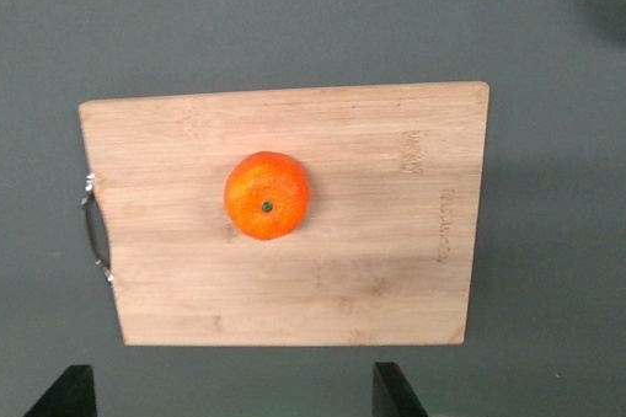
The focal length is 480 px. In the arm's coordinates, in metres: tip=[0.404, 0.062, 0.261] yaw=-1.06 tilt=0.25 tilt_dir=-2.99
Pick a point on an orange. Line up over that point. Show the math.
Orange: pixel (266, 191)
Where the gripper would land: (275, 210)
Offset right in the picture ≈ -0.008 m
Offset up in the picture ≈ 0.015 m
Picture right, in the arm's axes = (cos(yaw), sin(yaw)) = (cos(-1.06), sin(-1.06)) = (0.489, -0.872)
Picture up, in the arm's axes = (-sin(yaw), cos(yaw)) = (0.872, 0.489)
Move = offset right * picture right + offset up * picture up = -0.008 * (0.489, -0.872) + 0.015 * (0.872, 0.489) = (0.009, 0.014) m
New position = tip + move = (0.404, 0.062) + (0.009, 0.014) = (0.413, 0.076) m
Distance to move = sqrt(0.009^2 + 0.014^2) = 0.017 m
Lined up before moving (within 0.02 m)? 0.017 < 0.02, so yes
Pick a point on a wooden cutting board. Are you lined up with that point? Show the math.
Wooden cutting board: pixel (375, 267)
Where the gripper would land: (275, 210)
Offset right in the picture ≈ 0.084 m
Offset up in the picture ≈ -0.071 m
Picture right, in the arm's axes = (cos(yaw), sin(yaw)) = (cos(-1.06), sin(-1.06)) = (0.489, -0.872)
Picture up, in the arm's axes = (-sin(yaw), cos(yaw)) = (0.872, 0.489)
Move = offset right * picture right + offset up * picture up = 0.084 * (0.489, -0.872) + (-0.071) * (0.872, 0.489) = (-0.021, -0.108) m
New position = tip + move = (0.404, 0.062) + (-0.021, -0.108) = (0.383, -0.046) m
Distance to move = sqrt((-0.021)^2 + (-0.108)^2) = 0.110 m
Lined up (within 0.02 m)? 0.110 >= 0.02, so no
